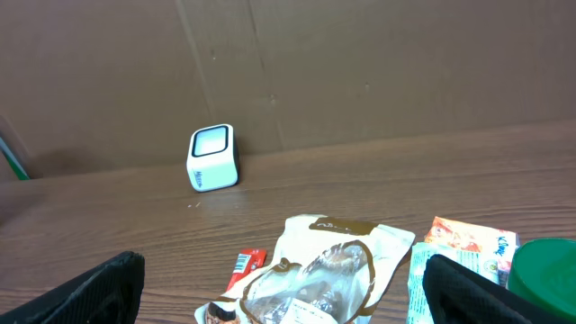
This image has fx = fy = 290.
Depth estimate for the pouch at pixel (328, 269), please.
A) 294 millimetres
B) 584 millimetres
A) 294 millimetres
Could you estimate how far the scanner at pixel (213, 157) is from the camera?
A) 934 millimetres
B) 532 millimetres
B) 532 millimetres
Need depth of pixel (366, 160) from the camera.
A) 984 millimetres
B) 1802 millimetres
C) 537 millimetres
C) 537 millimetres
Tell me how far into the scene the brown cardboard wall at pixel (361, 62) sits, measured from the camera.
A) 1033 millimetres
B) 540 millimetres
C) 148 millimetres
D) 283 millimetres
B) 540 millimetres
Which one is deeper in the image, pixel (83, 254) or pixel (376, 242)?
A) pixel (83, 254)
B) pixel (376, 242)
A) pixel (83, 254)
